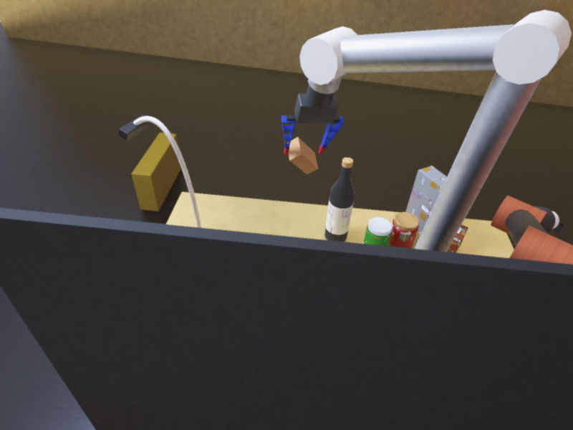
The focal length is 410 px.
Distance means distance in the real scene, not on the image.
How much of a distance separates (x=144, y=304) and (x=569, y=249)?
799mm

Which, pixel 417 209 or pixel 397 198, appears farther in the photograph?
pixel 397 198

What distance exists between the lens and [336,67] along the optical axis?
30.72 inches

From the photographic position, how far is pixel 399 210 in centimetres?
264.5

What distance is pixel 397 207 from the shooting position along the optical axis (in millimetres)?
2667

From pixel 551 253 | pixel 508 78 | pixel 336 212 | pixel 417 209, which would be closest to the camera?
pixel 508 78

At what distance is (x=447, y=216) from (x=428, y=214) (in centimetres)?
47.9

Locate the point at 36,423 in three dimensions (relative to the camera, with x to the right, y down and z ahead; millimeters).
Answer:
(-974, 812, 1576)

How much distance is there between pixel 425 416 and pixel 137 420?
661mm

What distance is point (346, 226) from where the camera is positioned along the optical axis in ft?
4.277

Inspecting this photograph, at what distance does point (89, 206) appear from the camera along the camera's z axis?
2.564m

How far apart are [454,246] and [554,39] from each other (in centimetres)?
79.7

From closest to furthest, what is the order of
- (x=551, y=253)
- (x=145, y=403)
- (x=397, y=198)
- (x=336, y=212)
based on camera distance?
1. (x=551, y=253)
2. (x=145, y=403)
3. (x=336, y=212)
4. (x=397, y=198)

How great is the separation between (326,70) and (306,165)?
12.53 inches

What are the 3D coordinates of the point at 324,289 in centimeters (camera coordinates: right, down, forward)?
(5.5, 10.8, 58.5)

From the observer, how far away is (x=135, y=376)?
0.824 metres

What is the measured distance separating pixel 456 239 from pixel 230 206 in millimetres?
768

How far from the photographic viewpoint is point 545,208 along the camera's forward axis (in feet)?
3.746

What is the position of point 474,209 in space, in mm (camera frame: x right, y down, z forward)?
(1244, -36, 2680)

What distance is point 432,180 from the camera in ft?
4.163

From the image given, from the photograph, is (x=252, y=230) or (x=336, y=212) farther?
(x=252, y=230)

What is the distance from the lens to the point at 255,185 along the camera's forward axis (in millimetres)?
2793
